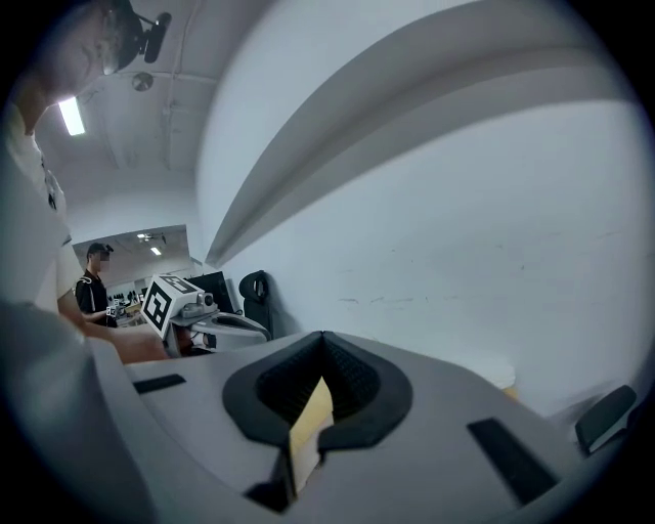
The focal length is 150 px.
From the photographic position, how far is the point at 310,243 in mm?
595

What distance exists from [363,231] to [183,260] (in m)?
5.471

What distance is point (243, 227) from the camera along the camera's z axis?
107.1 cm

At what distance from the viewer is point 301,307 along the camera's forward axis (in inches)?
27.98

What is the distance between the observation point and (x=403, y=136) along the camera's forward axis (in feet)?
0.991

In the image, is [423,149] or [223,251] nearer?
[423,149]

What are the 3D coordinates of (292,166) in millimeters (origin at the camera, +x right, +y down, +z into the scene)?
(-132, -352, 540)

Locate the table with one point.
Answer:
(308, 433)

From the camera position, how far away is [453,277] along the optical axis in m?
0.292

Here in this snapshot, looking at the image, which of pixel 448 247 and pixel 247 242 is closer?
pixel 448 247

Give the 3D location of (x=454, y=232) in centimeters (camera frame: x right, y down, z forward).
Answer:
(28.0, -5.4, 27.8)

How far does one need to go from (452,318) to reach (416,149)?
41.4cm

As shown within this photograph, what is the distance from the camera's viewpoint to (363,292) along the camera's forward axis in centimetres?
46.7

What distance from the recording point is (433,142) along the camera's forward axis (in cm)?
26.2

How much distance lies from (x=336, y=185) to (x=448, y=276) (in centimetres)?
40.7

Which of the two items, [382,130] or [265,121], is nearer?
[382,130]

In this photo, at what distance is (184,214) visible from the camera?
210.1 centimetres

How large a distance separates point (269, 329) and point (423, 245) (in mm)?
676
